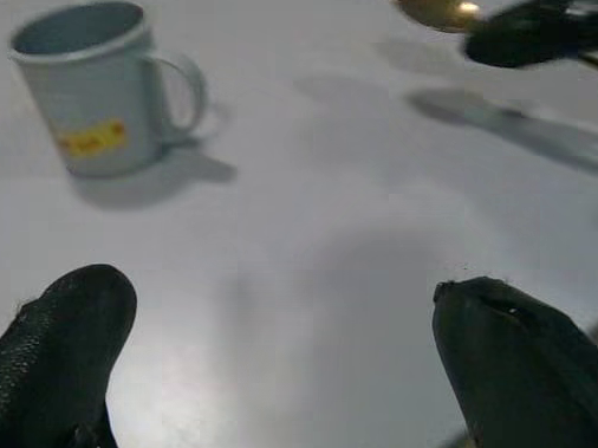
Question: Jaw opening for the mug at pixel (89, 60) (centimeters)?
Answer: about 7.8 cm

